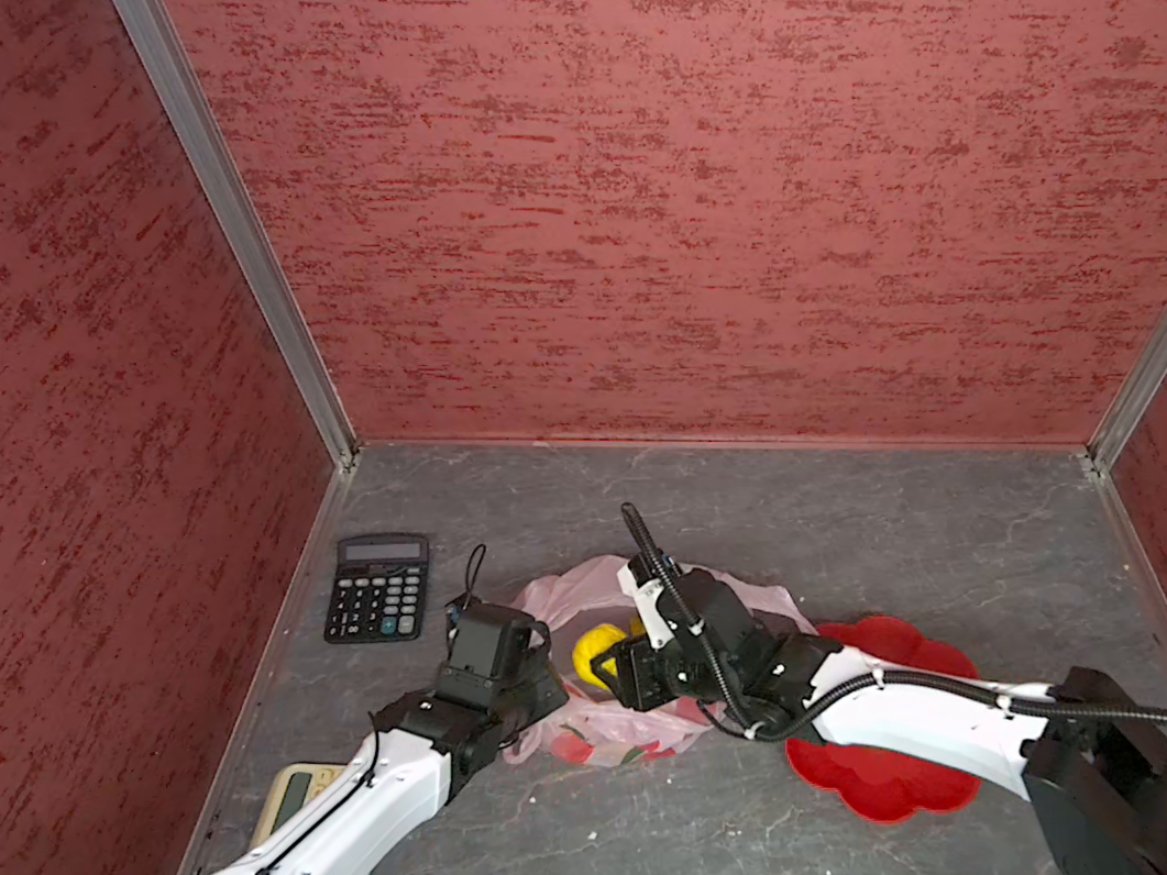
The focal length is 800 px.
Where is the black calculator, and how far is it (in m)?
(378, 590), 1.037 m
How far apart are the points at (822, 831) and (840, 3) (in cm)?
85.6
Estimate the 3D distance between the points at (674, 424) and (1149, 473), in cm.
71.0
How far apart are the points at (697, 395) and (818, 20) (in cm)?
51.3
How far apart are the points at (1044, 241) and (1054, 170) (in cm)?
9.0
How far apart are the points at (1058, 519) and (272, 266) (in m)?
1.129
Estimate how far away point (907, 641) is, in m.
0.975
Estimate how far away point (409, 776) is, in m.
0.558
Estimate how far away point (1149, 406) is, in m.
1.173
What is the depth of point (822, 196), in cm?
94.5
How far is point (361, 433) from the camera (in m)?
1.268
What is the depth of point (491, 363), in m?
1.151
